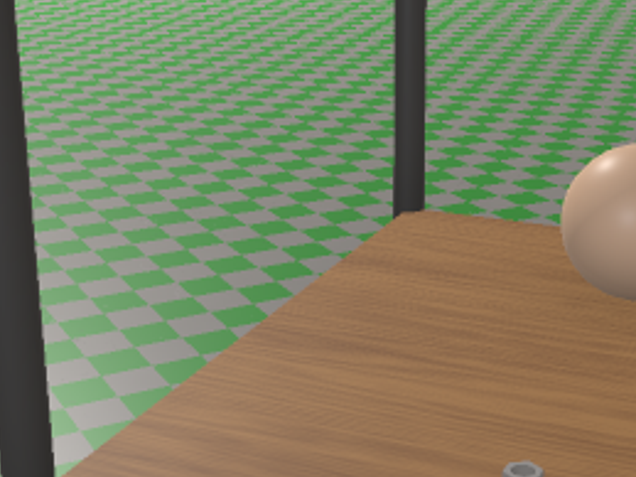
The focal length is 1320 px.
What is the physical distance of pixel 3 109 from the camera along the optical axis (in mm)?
311

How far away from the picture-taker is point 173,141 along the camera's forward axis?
744 mm

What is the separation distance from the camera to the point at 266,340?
44.9cm

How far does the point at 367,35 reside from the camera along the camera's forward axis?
105.5 cm

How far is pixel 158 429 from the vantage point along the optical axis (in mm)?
388

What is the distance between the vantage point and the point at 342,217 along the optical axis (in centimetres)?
60.9

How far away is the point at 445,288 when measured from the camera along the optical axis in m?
0.492

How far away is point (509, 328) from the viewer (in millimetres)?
455
